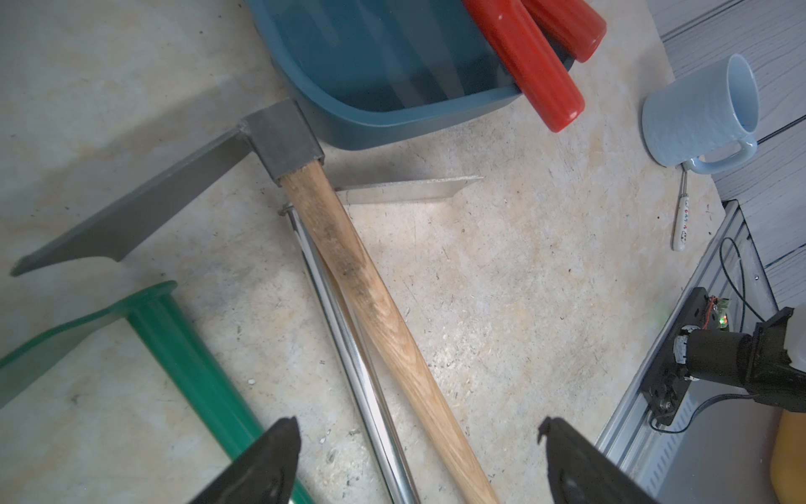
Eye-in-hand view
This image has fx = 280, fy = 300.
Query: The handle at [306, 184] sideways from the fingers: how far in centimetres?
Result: Left 5.7 centimetres
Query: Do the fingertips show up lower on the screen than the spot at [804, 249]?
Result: Yes
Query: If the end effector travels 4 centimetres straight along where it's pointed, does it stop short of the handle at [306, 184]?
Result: Yes
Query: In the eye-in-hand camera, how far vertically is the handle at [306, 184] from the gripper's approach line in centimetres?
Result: Up 5.6 centimetres
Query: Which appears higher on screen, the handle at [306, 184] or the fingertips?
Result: The handle at [306, 184]
